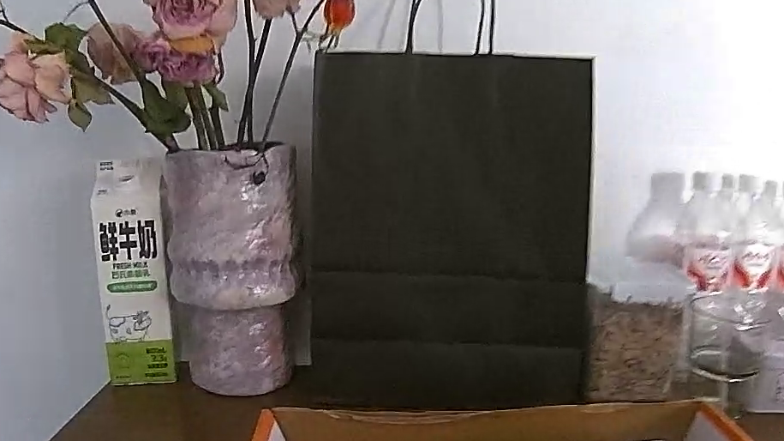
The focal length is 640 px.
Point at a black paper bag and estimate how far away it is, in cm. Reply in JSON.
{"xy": [451, 169], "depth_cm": 54.5}
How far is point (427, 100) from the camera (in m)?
0.54
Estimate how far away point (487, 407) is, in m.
0.59
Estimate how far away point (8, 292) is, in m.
0.76
